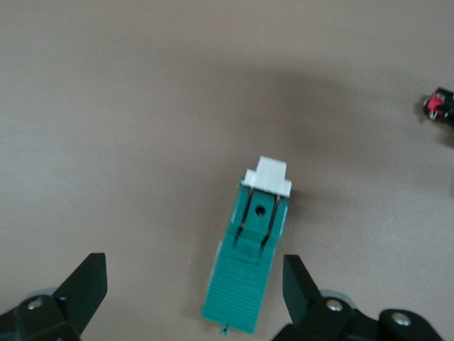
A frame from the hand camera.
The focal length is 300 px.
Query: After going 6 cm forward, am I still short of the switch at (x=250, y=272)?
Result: Yes.
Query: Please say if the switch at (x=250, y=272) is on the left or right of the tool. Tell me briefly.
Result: Right, as far as I can tell.
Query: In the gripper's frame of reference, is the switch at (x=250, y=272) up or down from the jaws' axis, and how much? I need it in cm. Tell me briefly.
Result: Roughly 3.5 cm down.
